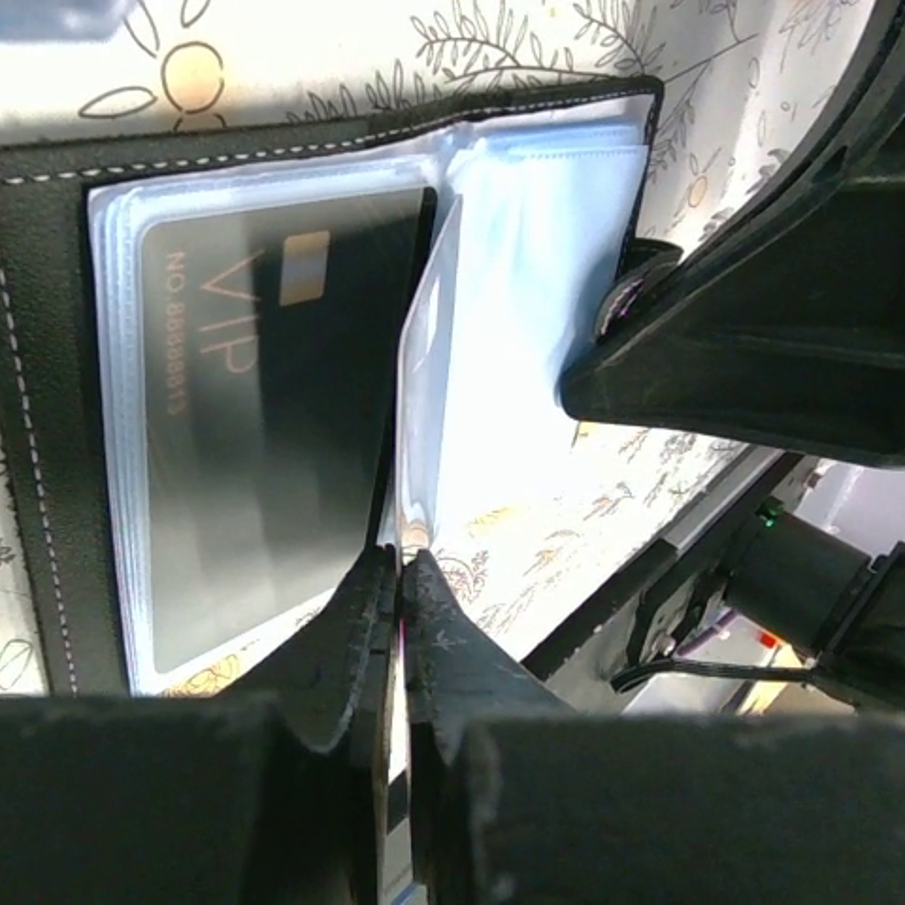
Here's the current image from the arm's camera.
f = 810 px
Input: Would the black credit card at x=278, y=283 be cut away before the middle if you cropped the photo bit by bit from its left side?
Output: yes
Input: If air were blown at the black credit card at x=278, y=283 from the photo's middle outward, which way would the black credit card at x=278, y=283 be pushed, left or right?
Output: left
